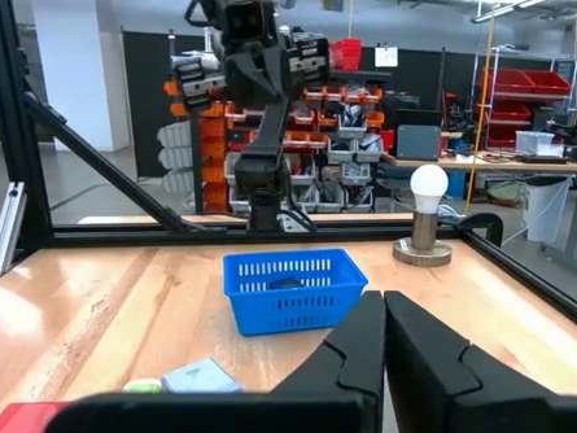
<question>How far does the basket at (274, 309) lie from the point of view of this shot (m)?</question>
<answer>About 0.442 meters.</answer>
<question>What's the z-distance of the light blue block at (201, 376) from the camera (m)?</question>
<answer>About 0.342 meters.</answer>
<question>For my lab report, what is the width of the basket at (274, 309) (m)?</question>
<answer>About 0.143 meters.</answer>
